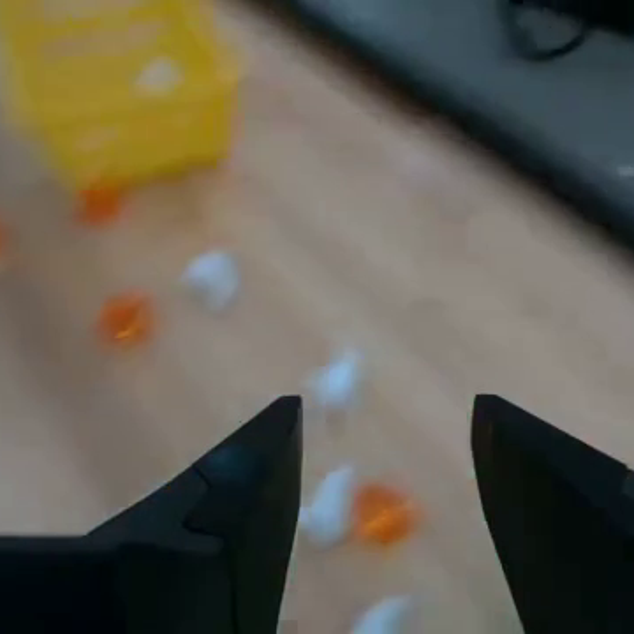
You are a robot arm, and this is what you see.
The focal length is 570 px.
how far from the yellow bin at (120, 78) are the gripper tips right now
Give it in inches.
13.6 inches
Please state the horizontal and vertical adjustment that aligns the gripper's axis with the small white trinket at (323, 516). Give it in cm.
Left 1.4 centimeters and down 9.1 centimeters
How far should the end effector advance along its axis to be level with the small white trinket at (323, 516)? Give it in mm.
81 millimeters
